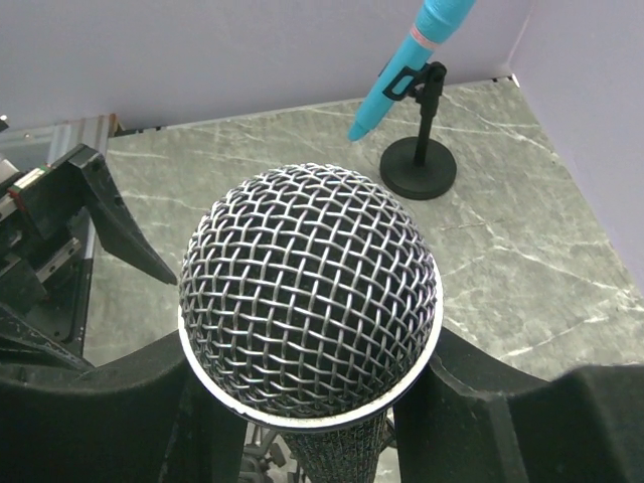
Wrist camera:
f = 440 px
Give the depth of point (50, 161) relative to the camera. In centimeters, please. No need to be exact.
71
What margin of depth does point (74, 71) have over point (208, 435), in centimeters? No need to be exact.
58
From this vantage point, how far off is point (584, 30), in centimeters? No need to be exact.
59
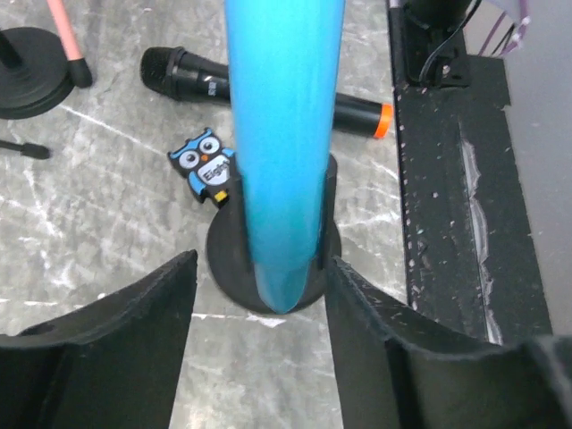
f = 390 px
Give the depth of point (267, 206) relative to the camera. In centimeters, please. No need to be exact.
13
What margin of depth does point (460, 327) have over point (438, 338), in centimeters? No need to be exact.
25
From this vantage point, how far off is point (361, 207), in centimeters? No need to be exact.
36
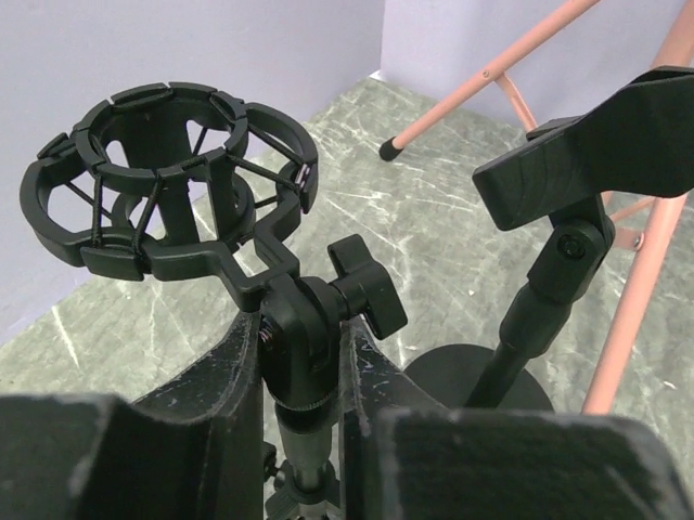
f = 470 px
Give the depth of point (339, 204) relative to the camera. In centimeters, please. No need to be exact.
46
What margin of depth does point (454, 225) have over point (207, 323), in centimeters? No need to be exact.
8
From this vantage point, how far off is point (178, 29), in centimeters? No need to be exact.
37
